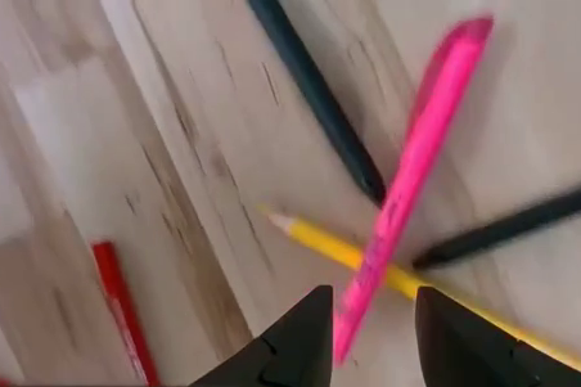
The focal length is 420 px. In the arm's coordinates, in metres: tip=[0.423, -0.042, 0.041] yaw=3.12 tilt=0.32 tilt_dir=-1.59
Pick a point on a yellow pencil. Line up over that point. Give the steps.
Yellow pencil: pixel (328, 244)
Going straight down, the gripper lands at: (371, 284)
Error right in the image ≈ -0.015 m
Error up in the image ≈ 0.015 m
Image right, in the arm's axes = (cos(yaw), sin(yaw)) = (cos(3.12), sin(3.12)) = (-1.000, 0.022)
Image up, in the arm's axes = (-sin(yaw), cos(yaw)) = (-0.022, -1.000)
Move = error right * image right + error up * image up = -0.015 * (-1.000, 0.022) + 0.015 * (-0.022, -1.000) = (0.015, -0.015) m
Target = tip + move = (0.423, -0.042) + (0.015, -0.015) = (0.438, -0.057) m
Length of the move = sqrt(0.015^2 + (-0.015)^2) = 0.021 m
Already lined up (within 0.02 m)? 0.021 >= 0.02, so no
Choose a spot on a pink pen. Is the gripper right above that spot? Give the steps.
Pink pen: pixel (456, 58)
Going straight down, the gripper lands at: (371, 284)
Error right in the image ≈ 0.030 m
Error up in the image ≈ 0.081 m
Image right, in the arm's axes = (cos(yaw), sin(yaw)) = (cos(3.12), sin(3.12)) = (-1.000, 0.022)
Image up, in the arm's axes = (-sin(yaw), cos(yaw)) = (-0.022, -1.000)
Move = error right * image right + error up * image up = 0.030 * (-1.000, 0.022) + 0.081 * (-0.022, -1.000) = (-0.032, -0.080) m
Target = tip + move = (0.423, -0.042) + (-0.032, -0.080) = (0.391, -0.122) m
Length of the move = sqrt((-0.032)^2 + (-0.080)^2) = 0.086 m
Lined up (within 0.02 m)? 0.086 >= 0.02, so no
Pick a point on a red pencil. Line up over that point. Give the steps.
Red pencil: pixel (118, 300)
Going straight down, the gripper lands at: (371, 284)
Error right in the image ≈ -0.095 m
Error up in the image ≈ -0.007 m
Image right, in the arm's axes = (cos(yaw), sin(yaw)) = (cos(3.12), sin(3.12)) = (-1.000, 0.022)
Image up, in the arm's axes = (-sin(yaw), cos(yaw)) = (-0.022, -1.000)
Move = error right * image right + error up * image up = -0.095 * (-1.000, 0.022) + (-0.007) * (-0.022, -1.000) = (0.095, 0.005) m
Target = tip + move = (0.423, -0.042) + (0.095, 0.005) = (0.518, -0.037) m
Length of the move = sqrt(0.095^2 + 0.005^2) = 0.095 m
Already lined up (within 0.02 m)? 0.095 >= 0.02, so no
